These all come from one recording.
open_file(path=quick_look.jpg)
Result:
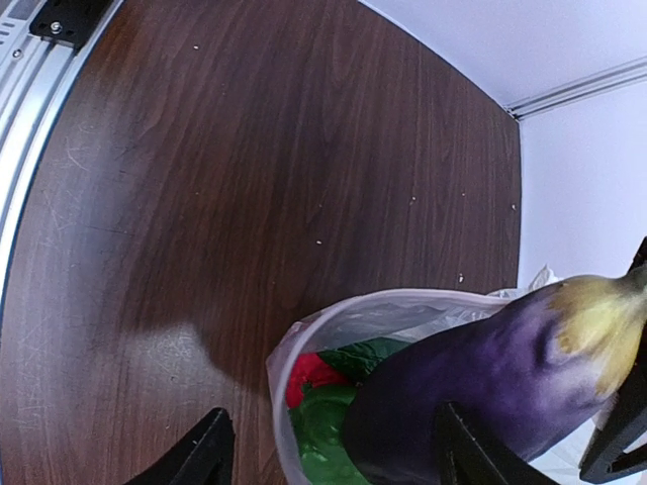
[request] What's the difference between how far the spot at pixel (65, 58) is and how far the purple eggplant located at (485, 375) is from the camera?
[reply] 13.9 centimetres
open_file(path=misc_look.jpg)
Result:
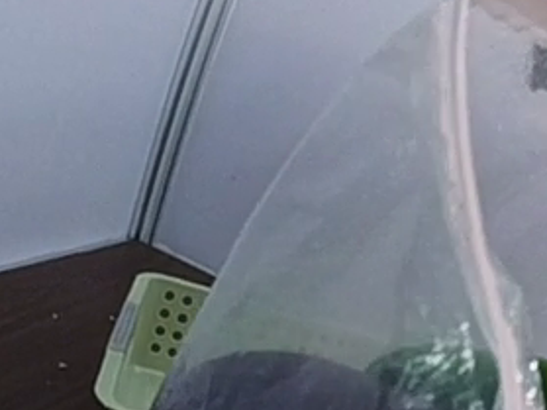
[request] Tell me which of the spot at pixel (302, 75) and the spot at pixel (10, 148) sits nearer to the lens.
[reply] the spot at pixel (10, 148)
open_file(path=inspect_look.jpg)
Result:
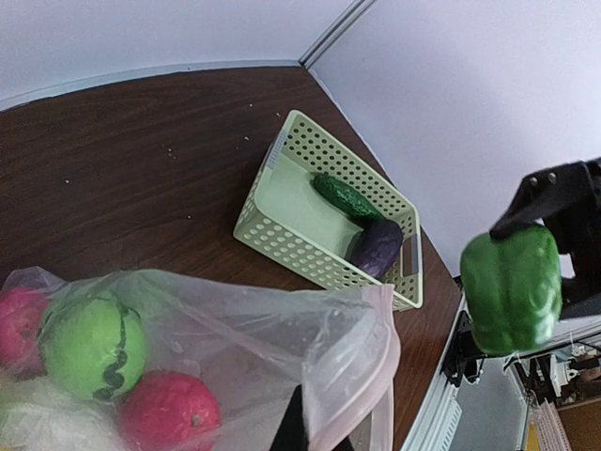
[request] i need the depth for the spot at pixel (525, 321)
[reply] 13.2 centimetres
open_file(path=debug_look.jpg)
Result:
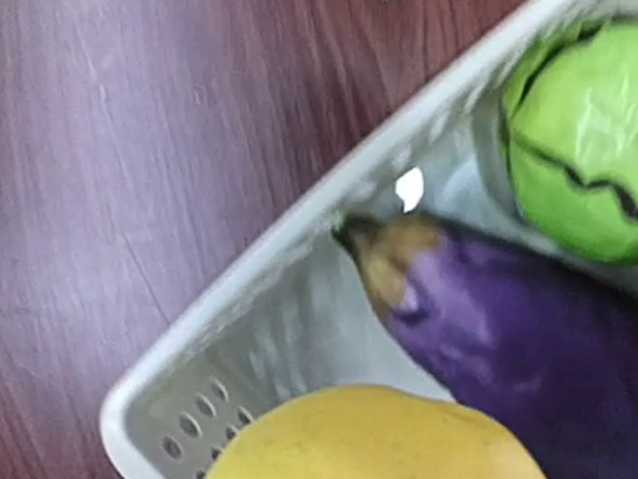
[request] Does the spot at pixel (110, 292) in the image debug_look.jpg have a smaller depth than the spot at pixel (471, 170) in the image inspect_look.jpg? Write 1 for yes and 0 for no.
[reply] 1
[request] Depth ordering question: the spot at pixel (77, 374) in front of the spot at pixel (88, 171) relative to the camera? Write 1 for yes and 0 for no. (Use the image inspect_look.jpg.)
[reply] 1
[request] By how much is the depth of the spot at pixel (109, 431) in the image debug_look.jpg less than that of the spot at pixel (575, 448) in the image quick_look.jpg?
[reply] 22.6 centimetres
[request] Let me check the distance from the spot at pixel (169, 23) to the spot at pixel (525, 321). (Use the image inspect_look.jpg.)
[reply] 53.8 centimetres
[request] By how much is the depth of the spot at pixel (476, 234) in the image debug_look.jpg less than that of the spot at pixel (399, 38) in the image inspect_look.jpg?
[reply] 43.5 centimetres
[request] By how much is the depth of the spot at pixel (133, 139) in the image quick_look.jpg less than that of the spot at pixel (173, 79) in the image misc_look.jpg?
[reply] 59.3 centimetres
